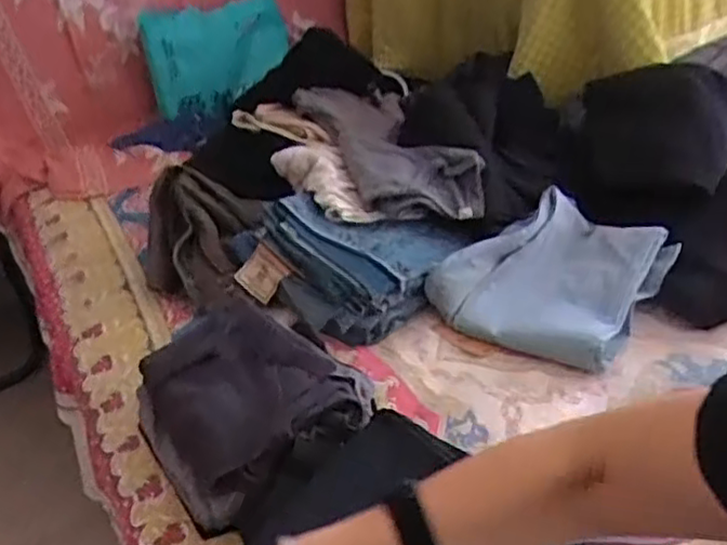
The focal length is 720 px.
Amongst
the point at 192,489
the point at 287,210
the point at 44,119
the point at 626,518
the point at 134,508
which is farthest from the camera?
the point at 44,119

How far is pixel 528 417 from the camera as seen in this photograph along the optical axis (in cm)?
79.8

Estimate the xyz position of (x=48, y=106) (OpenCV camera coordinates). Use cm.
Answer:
(-64.8, -34.1, 146.7)

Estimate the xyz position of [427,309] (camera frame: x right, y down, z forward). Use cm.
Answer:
(8.4, 4.8, 93.3)

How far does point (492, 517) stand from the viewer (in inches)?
16.59

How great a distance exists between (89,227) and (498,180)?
2.259 feet

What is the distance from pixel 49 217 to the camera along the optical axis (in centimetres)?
127.3

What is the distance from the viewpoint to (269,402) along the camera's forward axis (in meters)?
0.717

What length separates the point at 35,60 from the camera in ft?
4.661

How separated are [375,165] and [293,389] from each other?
1.481ft

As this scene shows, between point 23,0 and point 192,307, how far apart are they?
81.0cm

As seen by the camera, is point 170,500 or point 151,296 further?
point 151,296

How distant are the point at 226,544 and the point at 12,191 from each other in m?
0.934

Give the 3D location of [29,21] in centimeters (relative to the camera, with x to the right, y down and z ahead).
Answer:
(-65.5, -49.3, 139.8)

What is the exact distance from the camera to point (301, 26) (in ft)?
5.362

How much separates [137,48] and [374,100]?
1.799ft

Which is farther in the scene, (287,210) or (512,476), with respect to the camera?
(287,210)

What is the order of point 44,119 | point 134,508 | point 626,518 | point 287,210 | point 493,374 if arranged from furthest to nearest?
point 44,119 → point 287,210 → point 493,374 → point 134,508 → point 626,518

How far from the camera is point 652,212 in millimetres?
1054

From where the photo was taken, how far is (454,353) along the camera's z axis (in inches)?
35.26

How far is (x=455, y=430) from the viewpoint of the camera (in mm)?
805

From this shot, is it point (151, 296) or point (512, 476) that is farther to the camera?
point (151, 296)

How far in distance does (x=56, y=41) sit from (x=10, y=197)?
0.324 metres
